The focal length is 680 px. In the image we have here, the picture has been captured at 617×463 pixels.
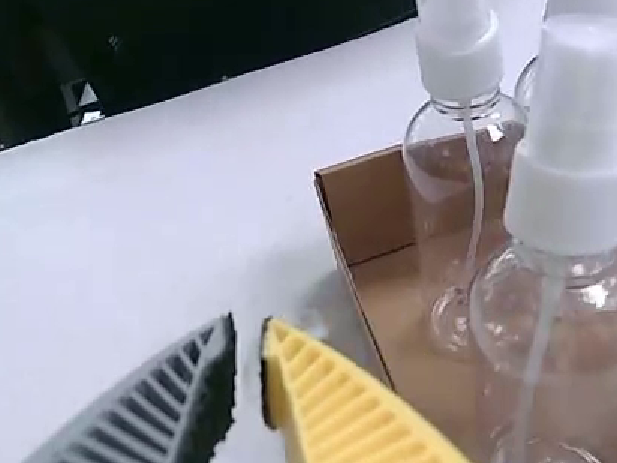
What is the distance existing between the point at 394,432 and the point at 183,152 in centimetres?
26.7

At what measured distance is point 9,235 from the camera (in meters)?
0.318

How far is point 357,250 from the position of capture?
0.263 m

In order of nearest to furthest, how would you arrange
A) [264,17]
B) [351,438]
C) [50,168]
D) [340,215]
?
[351,438] < [340,215] < [50,168] < [264,17]

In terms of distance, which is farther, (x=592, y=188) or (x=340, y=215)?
(x=340, y=215)

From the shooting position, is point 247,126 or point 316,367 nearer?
point 316,367

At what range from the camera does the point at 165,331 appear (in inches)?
10.47

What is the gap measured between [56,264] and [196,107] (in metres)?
0.119

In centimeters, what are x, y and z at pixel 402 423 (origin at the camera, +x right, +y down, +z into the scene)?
(1.3, 2.7, 9.8)

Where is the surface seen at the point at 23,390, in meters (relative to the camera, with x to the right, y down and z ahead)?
(-0.109, 0.061, 0.258)

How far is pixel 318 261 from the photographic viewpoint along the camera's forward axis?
28.1 centimetres

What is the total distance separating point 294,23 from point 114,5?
13.5 cm

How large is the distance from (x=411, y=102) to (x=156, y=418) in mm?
269

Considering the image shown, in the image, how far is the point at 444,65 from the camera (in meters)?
0.165

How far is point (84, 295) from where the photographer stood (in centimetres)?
28.6

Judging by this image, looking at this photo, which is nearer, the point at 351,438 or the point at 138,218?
the point at 351,438

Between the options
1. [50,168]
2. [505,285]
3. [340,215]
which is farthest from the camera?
[50,168]

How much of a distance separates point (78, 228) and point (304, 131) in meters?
0.120

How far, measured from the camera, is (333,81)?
1.190ft

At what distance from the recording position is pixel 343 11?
51.9 cm

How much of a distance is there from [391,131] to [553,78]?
211mm

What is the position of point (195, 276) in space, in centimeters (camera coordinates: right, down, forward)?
(-4.8, 1.9, 28.4)

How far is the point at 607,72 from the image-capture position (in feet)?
0.367
